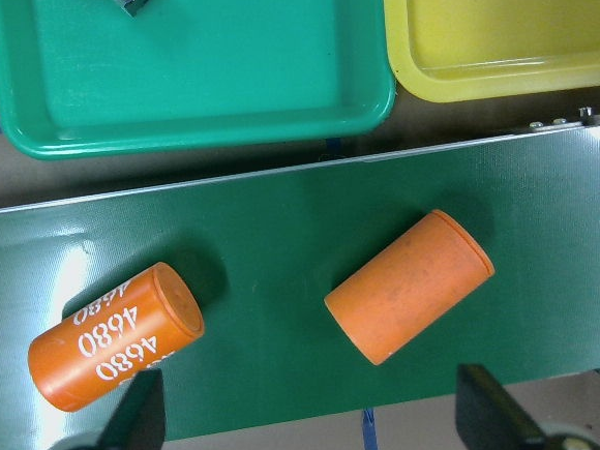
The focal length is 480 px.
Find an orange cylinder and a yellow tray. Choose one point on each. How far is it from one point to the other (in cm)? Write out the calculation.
Orange cylinder: at (148, 318), depth ≈ 24.2 cm
Yellow tray: at (498, 25), depth ≈ 33.4 cm
Gap across the image ≈ 28.5 cm
Depth gap = 33.4 - 24.2 = 9.2 cm
Straight-line distance = sqrt(gap across the image^2 + depth gap^2) = sqrt(28.5^2 + 9.2^2) = 29.9 cm
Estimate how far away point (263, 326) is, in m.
0.28
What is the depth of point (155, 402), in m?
0.14
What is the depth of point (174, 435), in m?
0.29
